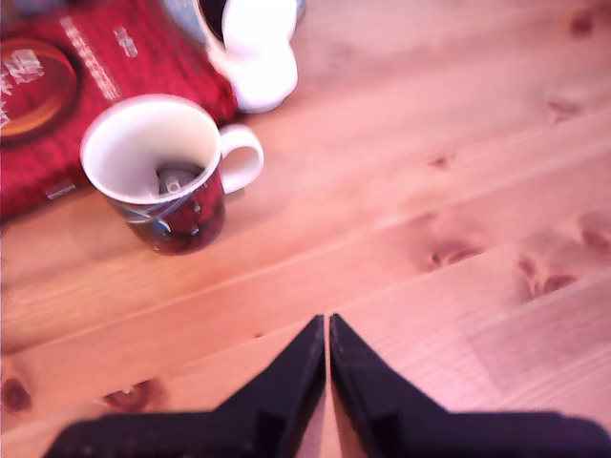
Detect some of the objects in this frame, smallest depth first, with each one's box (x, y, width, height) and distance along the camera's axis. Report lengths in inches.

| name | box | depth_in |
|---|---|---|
| white plastic object | [220, 125, 44, 69] | 11.0 |
| white and red mug | [80, 94, 183, 161] | 11.1 |
| red bag | [0, 0, 238, 222] | 12.7 |
| white plastic object | [207, 40, 91, 73] | 14.1 |

